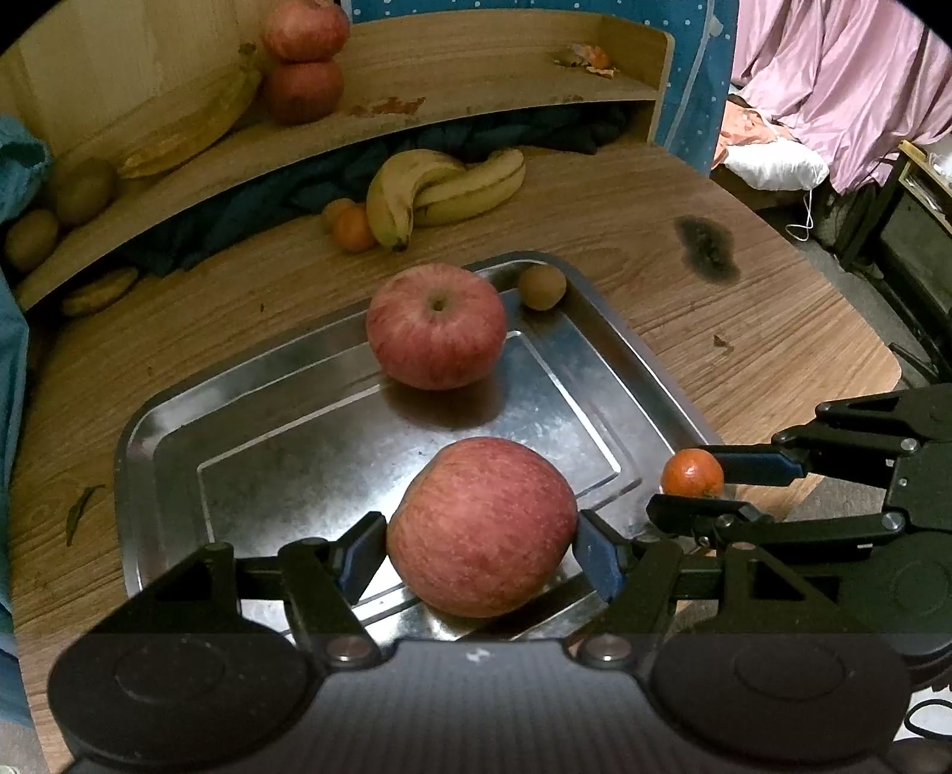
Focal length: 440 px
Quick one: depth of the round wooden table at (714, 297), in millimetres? ~277mm
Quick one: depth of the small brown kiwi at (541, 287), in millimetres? ~251mm
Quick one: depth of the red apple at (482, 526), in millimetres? ~125mm
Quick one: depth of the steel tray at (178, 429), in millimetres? ~218mm
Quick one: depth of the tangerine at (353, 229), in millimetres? ~276mm
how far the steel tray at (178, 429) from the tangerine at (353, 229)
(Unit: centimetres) ~17.4cm
